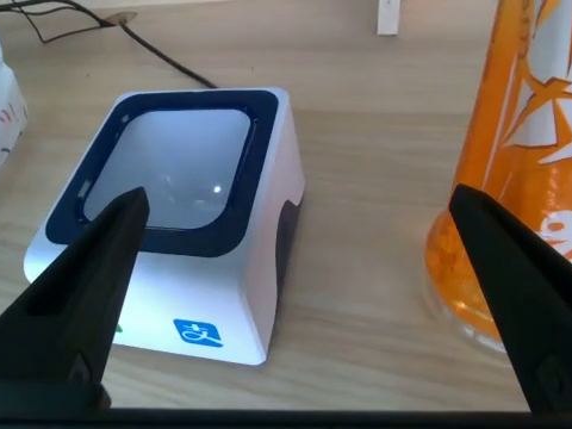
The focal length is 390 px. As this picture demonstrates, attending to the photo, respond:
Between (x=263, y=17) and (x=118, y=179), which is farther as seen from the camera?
(x=263, y=17)

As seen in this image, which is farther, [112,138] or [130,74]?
[130,74]

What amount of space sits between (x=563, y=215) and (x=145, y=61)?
38.0cm

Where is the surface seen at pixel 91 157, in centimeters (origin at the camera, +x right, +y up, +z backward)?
(-9.0, 2.6, -17.7)

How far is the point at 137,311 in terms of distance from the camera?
0.500ft

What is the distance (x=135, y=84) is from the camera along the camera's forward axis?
14.00 inches

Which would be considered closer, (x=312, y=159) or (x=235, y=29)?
(x=312, y=159)

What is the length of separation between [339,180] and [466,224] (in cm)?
12.5

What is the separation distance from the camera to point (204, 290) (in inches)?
5.33

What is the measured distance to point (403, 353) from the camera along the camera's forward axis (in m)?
0.16

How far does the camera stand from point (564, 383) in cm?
7.5

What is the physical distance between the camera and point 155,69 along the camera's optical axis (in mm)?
371

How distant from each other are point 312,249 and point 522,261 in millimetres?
120

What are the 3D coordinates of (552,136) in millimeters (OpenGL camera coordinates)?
(76, 22, -112)

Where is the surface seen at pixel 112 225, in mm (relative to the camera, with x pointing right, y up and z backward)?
(-44, -3, -98)

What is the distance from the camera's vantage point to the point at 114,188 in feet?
0.57

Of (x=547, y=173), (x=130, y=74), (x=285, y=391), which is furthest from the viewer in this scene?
(x=130, y=74)

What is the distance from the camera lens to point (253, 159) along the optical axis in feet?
0.53

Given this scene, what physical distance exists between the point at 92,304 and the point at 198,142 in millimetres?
123

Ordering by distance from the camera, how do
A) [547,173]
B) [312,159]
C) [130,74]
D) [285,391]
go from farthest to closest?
[130,74] > [312,159] > [285,391] > [547,173]

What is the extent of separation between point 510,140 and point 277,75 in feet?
0.79

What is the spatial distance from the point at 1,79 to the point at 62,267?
0.883 ft

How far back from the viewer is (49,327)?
0.07 metres
